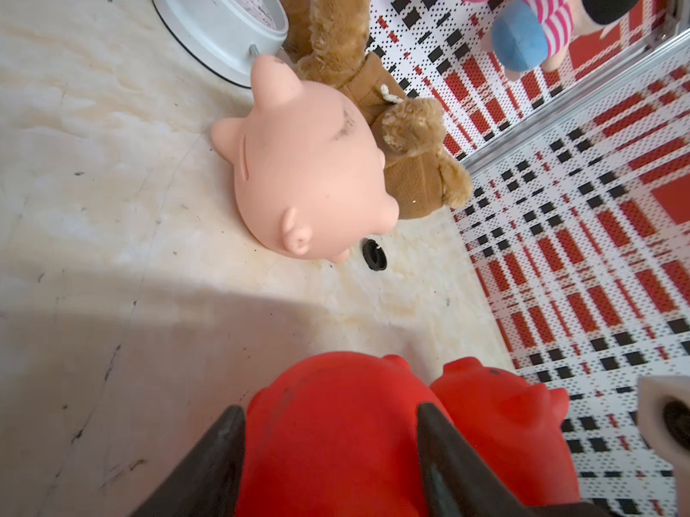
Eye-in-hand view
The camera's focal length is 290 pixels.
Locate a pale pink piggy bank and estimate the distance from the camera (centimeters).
<313, 179>, 16.1 cm
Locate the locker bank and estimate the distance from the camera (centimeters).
Not in the image
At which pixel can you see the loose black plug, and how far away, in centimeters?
<374, 255>, 33.2 cm
